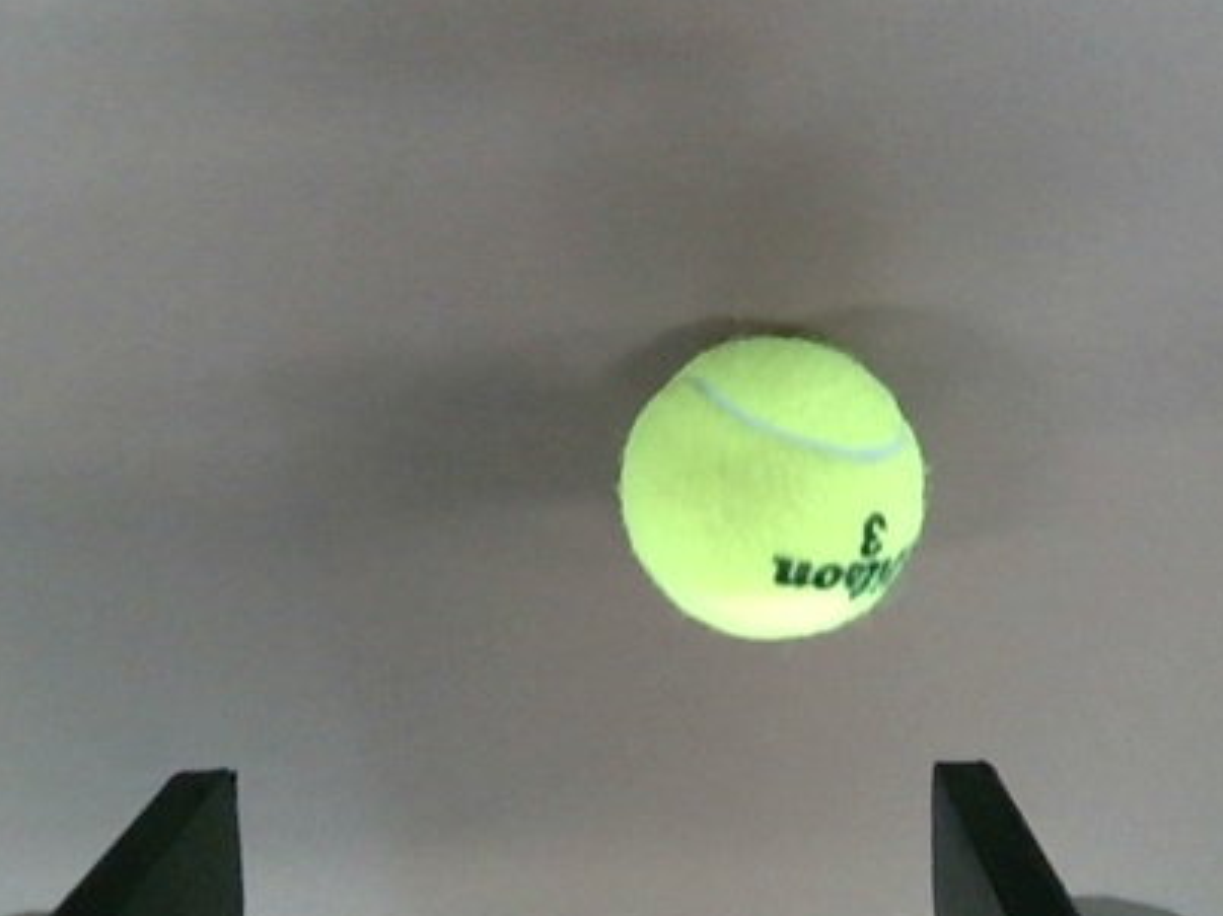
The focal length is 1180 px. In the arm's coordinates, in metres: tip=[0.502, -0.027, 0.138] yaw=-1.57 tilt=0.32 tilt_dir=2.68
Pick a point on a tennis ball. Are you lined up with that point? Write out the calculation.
Tennis ball: at (774, 476)
Where the gripper would land: (673, 469)
Error right in the picture ≈ 0.022 m
Error up in the picture ≈ 0.002 m
Picture right, in the arm's axes = (cos(yaw), sin(yaw)) = (cos(-1.57), sin(-1.57)) = (0.001, -1.000)
Picture up, in the arm's axes = (-sin(yaw), cos(yaw)) = (1.000, 0.001)
Move = error right × picture right + error up × picture up = 0.022 × (0.001, -1.000) + 0.002 × (1.000, 0.001) = (0.002, -0.022) m
Target = tip + move = (0.502, -0.027) + (0.002, -0.022) = (0.504, -0.049) m
Distance to move = √(0.002² + (-0.022)²) = 0.022 m
Lined up (within 0.02 m)? 0.022 ≥ 0.02, so no
